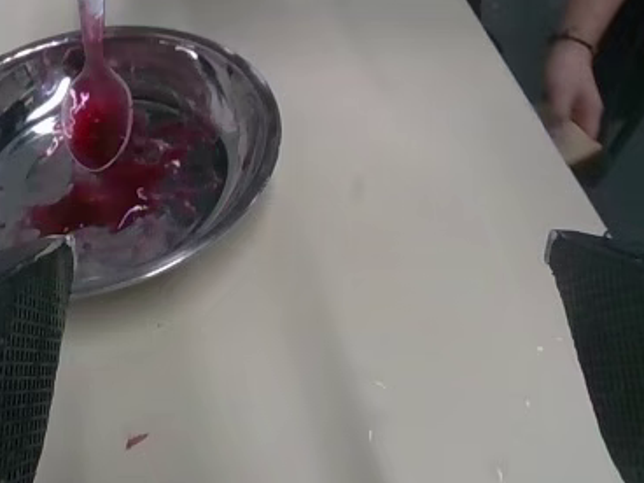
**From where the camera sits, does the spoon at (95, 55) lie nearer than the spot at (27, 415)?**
nope

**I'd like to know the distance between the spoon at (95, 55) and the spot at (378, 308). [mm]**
Looks like 139 millimetres.

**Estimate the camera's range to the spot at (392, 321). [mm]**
221 millimetres.

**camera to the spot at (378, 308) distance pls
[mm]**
224 millimetres, roughly.

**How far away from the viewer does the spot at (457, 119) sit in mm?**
Roughly 279 millimetres from the viewpoint.

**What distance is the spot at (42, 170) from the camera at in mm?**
Close to 254 millimetres.

